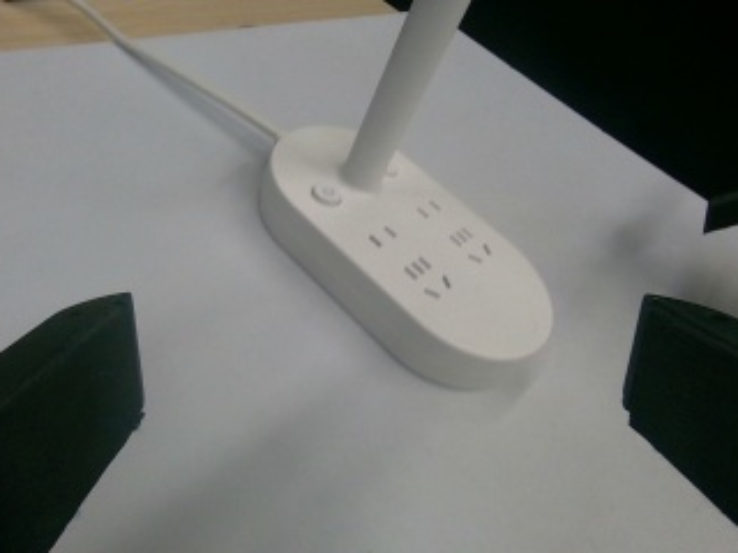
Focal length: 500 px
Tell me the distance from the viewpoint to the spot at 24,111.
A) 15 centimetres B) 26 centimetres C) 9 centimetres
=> B
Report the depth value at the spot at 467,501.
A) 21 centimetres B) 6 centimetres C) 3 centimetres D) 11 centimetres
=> A
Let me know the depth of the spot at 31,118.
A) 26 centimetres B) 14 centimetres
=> A
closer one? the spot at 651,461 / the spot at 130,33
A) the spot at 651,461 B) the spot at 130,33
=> A
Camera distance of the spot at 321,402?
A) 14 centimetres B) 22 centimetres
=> B
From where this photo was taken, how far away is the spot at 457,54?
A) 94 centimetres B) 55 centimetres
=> B
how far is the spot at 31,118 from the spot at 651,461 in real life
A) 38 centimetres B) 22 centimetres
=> A
